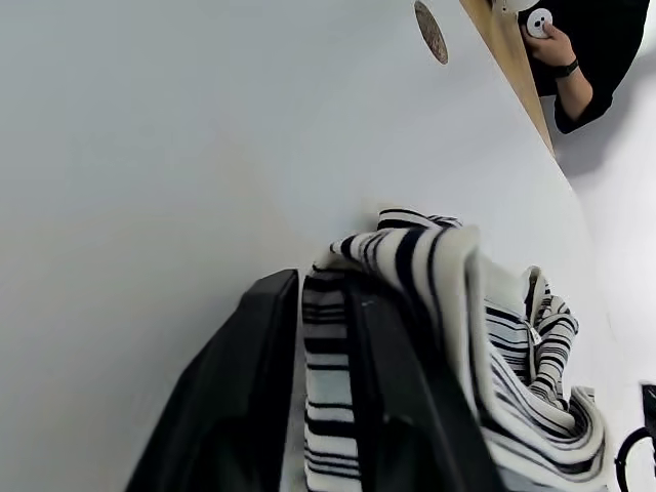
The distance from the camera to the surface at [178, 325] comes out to 83 millimeters.
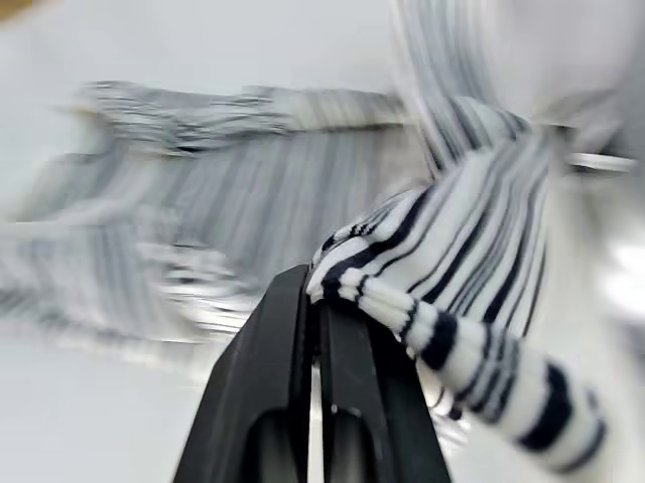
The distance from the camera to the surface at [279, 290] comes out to 69 millimeters.
